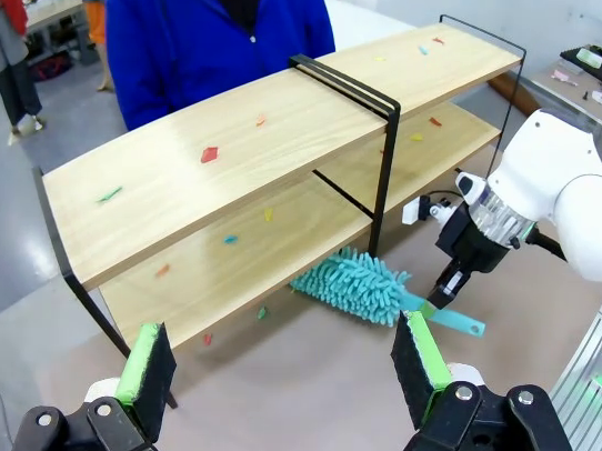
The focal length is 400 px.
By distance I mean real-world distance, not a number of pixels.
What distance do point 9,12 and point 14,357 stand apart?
2088 millimetres

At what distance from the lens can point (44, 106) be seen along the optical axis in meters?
2.660

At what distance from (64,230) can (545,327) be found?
782 millimetres

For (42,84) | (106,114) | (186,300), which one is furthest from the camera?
(42,84)

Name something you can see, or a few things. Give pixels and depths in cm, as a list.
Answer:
- shelves (261, 143): 45.0 cm

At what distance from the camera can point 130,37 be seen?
64.5 cm

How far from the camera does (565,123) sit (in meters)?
0.389

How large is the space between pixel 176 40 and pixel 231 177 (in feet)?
1.390

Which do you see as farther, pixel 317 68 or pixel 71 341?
pixel 71 341

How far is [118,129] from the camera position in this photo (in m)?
2.352

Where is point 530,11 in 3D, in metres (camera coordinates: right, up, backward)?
(1.916, 1.756, -2.624)

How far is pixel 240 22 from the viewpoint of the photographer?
2.302 feet

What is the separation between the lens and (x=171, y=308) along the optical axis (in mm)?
512

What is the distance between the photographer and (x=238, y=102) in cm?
51.2

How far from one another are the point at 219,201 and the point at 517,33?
350.3 cm

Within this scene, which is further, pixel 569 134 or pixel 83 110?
pixel 83 110

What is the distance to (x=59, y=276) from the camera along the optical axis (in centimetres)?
157.1

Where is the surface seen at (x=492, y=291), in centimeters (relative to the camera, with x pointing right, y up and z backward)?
(36.9, -12.6, -70.9)
